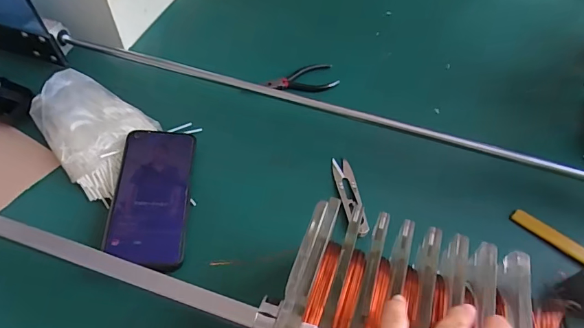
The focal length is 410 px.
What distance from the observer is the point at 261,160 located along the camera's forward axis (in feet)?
1.67

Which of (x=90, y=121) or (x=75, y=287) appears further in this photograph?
(x=90, y=121)

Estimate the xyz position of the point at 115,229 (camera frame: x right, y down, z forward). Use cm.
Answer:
(-17.4, 6.4, 39.9)

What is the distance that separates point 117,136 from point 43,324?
209 mm

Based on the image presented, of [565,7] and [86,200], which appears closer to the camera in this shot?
[86,200]

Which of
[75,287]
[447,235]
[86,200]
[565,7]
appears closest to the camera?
[75,287]

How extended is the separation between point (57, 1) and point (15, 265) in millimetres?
368

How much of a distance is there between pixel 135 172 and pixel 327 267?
9.89 inches

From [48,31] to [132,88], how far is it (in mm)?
121

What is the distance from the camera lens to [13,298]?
36.8 cm

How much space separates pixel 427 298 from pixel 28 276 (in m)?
0.35

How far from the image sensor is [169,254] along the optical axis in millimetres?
393

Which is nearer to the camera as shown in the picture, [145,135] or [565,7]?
[145,135]

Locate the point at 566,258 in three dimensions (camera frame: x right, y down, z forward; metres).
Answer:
(0.273, 0.094, 0.404)

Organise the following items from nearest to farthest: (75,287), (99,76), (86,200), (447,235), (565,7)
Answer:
(75,287)
(86,200)
(447,235)
(99,76)
(565,7)

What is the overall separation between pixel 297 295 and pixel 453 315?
10.4cm

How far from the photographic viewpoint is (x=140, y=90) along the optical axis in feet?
1.79

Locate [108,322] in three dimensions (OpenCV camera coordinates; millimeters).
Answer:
(-159, 137, 351)

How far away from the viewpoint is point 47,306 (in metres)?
0.36

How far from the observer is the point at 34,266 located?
1.244 ft

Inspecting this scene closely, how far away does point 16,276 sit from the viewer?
1.238ft

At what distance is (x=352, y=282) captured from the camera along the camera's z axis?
0.29 meters

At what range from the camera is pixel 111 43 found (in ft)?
1.92
